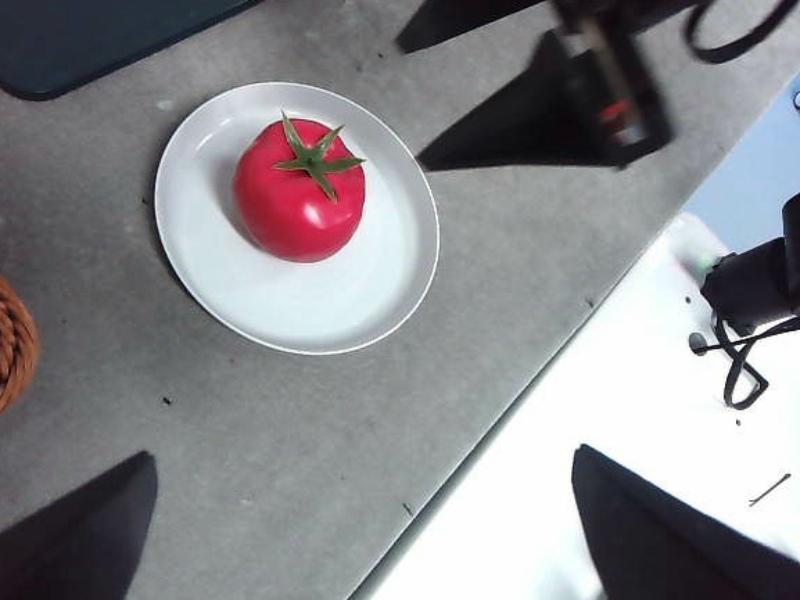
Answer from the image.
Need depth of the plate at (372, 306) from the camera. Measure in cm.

41.7cm

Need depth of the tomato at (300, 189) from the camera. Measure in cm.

35.8cm

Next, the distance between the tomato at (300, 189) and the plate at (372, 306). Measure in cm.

9.8cm

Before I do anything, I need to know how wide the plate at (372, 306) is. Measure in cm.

18.9cm

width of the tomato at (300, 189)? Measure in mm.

78mm

